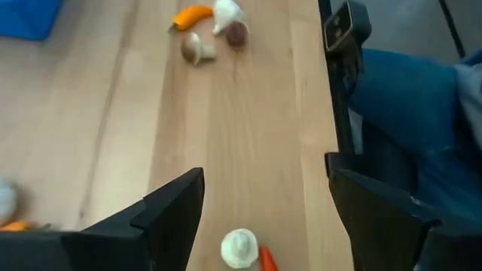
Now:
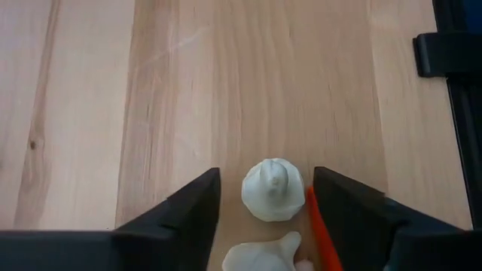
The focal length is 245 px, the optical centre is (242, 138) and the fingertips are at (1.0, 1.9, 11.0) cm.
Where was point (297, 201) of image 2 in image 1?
[254, 255]
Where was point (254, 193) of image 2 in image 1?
[229, 251]
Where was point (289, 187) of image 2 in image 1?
[250, 247]
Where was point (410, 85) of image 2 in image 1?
[322, 183]
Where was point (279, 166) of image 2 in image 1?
[244, 235]
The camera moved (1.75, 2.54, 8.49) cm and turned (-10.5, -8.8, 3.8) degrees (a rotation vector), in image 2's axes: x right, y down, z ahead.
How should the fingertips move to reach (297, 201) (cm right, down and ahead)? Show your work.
Match in image 1: (254, 255)
Lens distortion: small
Corrected for the turn = (254, 255) rotated by (10.5, 8.8, -3.8) degrees = (296, 203)
Parallax in y = 203 - 201 = 2 px, too small to triangulate
Depth ≈ 11.4 cm
Right of the camera = (x - centre x) × depth / focal length = (297 - 242) × 11.4 / 245 = 2.6 cm
Down from the camera = (y - centre y) × depth / focal length = (201 - 138) × 11.4 / 245 = 2.9 cm
From the fingertips = (right, down, depth) - fingertips = (2.6, 2.9, 11.4) - (1.0, 1.9, 11.0) = (1.6, 1.0, 0.4) cm
Between the fingers? maybe
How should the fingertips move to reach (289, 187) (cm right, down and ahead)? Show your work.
Match in image 1: (250, 247)
Lens distortion: small
Corrected for the turn = (250, 247) rotated by (10.5, 8.8, -3.8) degrees = (292, 196)
Parallax in y = 196 - 187 = 9 px, too small to triangulate
Depth ≈ 11.3 cm
Right of the camera = (x - centre x) × depth / focal length = (289 - 242) × 11.3 / 245 = 2.2 cm
Down from the camera = (y - centre y) × depth / focal length = (187 - 138) × 11.3 / 245 = 2.3 cm
From the fingertips = (right, down, depth) - fingertips = (2.2, 2.3, 11.3) - (1.0, 1.9, 11.0) = (1.2, 0.4, 0.3) cm
Between the fingers? yes
